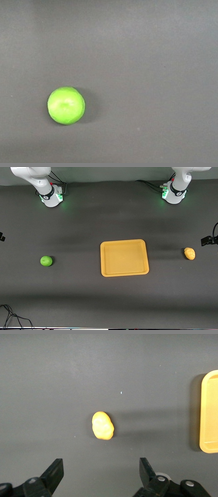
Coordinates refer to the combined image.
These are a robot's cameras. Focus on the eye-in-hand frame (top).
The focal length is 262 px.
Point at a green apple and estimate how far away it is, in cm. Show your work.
Position in the image: (65, 106)
Edges: (47, 106), (85, 106)
Apparent size = 85 − 47 = 38 px
True size ≈ 7.7 cm
Depth = focal length × true size ÷ apparent size = 262 × 7.7 ÷ 38 = 53.1 cm
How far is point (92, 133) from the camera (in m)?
0.593
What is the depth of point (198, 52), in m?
0.550
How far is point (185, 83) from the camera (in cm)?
56.4
